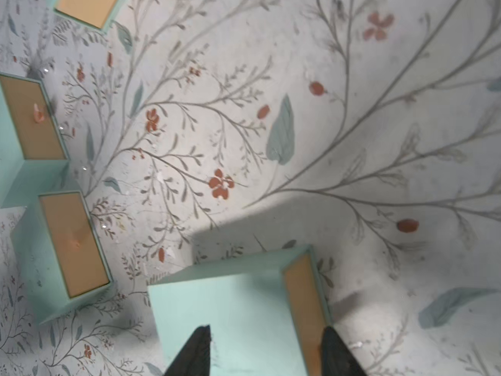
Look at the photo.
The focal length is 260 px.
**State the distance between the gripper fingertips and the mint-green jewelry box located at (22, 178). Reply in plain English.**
Distance from the fingertips to the mint-green jewelry box located at (22, 178): 28.6 cm.

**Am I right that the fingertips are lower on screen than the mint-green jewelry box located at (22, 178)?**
Yes.

